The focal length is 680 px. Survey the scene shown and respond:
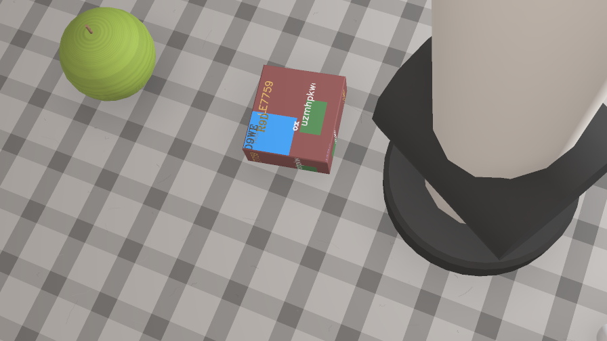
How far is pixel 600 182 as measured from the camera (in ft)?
1.737

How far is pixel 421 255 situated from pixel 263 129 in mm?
157

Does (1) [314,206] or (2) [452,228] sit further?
(1) [314,206]

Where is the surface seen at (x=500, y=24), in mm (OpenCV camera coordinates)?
(62, -46, 215)

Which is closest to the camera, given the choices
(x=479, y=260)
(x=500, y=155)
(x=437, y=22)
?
(x=437, y=22)

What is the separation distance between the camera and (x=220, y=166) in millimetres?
565

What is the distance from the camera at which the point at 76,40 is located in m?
0.536

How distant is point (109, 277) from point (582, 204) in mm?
374

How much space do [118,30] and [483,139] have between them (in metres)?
0.330

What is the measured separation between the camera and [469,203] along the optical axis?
40.1cm

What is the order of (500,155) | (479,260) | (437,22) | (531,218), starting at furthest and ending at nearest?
1. (479,260)
2. (531,218)
3. (500,155)
4. (437,22)

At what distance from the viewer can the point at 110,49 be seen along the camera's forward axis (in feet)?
1.751

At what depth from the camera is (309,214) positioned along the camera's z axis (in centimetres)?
54.4

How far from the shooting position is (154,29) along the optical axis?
2.015 ft

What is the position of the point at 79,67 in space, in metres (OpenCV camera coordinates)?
(-0.176, -0.081, 0.537)

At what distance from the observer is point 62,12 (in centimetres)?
63.0

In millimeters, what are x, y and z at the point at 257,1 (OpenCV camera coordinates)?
(-42, -152, 613)

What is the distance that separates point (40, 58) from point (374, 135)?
0.309m

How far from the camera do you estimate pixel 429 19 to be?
0.590 meters

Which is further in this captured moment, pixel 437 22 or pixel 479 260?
pixel 479 260

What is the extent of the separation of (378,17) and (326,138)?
134 mm

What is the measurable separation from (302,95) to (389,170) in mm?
95

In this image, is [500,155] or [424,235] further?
[424,235]
